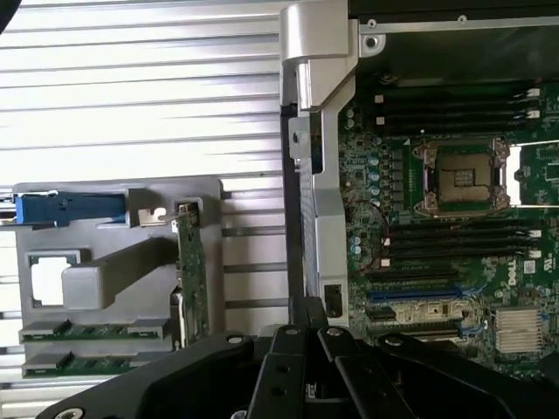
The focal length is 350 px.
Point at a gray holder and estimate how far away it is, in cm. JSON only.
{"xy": [166, 194], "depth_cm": 36.0}
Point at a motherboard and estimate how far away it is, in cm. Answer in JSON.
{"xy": [410, 263], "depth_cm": 34.7}
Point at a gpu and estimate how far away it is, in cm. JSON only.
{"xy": [190, 279], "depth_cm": 30.2}
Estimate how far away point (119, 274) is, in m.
0.25
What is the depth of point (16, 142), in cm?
36.4
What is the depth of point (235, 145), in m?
0.36
